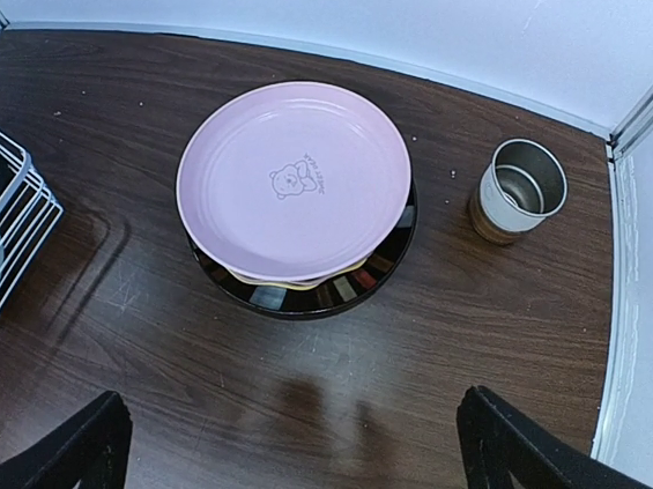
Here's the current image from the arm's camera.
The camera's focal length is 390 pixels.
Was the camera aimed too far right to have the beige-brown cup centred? no
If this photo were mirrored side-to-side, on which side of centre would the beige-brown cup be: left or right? left
